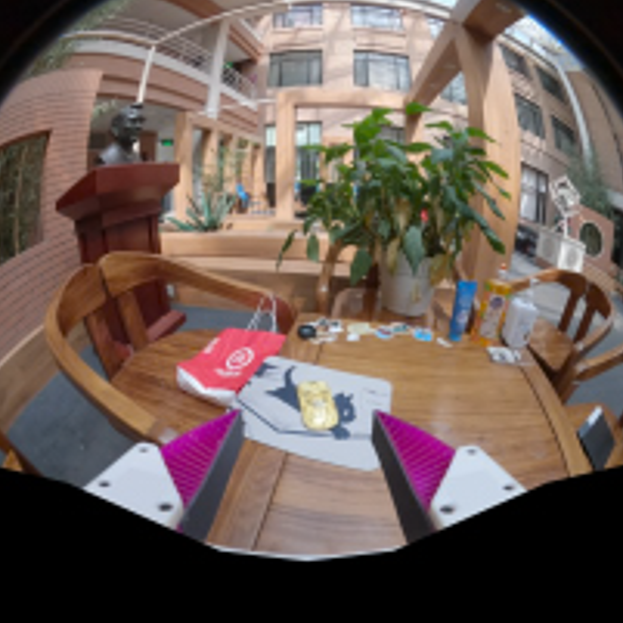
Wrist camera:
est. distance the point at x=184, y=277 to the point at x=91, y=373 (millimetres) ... 561
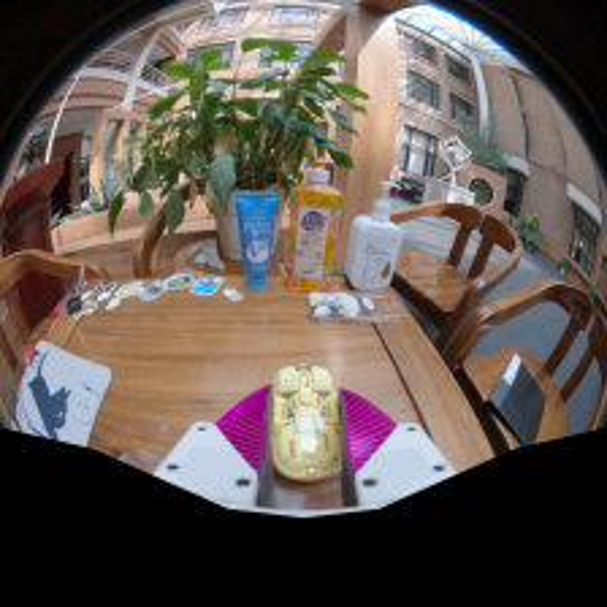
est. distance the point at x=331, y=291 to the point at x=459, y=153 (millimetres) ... 6455
